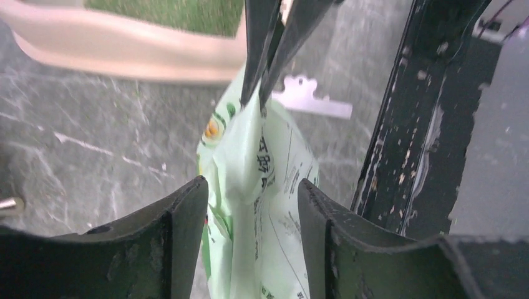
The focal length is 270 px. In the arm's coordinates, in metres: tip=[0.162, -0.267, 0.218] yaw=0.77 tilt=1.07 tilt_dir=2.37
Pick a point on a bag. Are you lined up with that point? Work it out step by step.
Bag: at (256, 161)
Where the gripper would land, going straight down: (253, 183)
Error right in the image: about 0.001 m
Error up in the image: about 0.013 m
Image right, in the arm's axes = (cos(yaw), sin(yaw)) = (cos(0.77), sin(0.77)) = (0.718, 0.696)
Image up, in the arm's axes = (-sin(yaw), cos(yaw)) = (-0.696, 0.718)
Move = error right * image right + error up * image up = 0.001 * (0.718, 0.696) + 0.013 * (-0.696, 0.718) = (-0.008, 0.010) m
Goal = tip + move = (0.162, -0.267) + (-0.008, 0.010) = (0.154, -0.257) m
Length of the move = sqrt((-0.008)^2 + 0.010^2) = 0.013 m
Lined up (within 0.02 m)? 0.013 < 0.02, so yes
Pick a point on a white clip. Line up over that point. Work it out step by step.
White clip: at (294, 98)
Where the gripper would land, going straight down: (253, 183)
Error right in the image: about 0.035 m
Error up in the image: about 0.132 m
Image right, in the arm's axes = (cos(yaw), sin(yaw)) = (cos(0.77), sin(0.77)) = (0.718, 0.696)
Image up, in the arm's axes = (-sin(yaw), cos(yaw)) = (-0.696, 0.718)
Move = error right * image right + error up * image up = 0.035 * (0.718, 0.696) + 0.132 * (-0.696, 0.718) = (-0.067, 0.119) m
Goal = tip + move = (0.162, -0.267) + (-0.067, 0.119) = (0.095, -0.148) m
Length of the move = sqrt((-0.067)^2 + 0.119^2) = 0.137 m
Already lined up (within 0.02 m)? 0.137 >= 0.02, so no
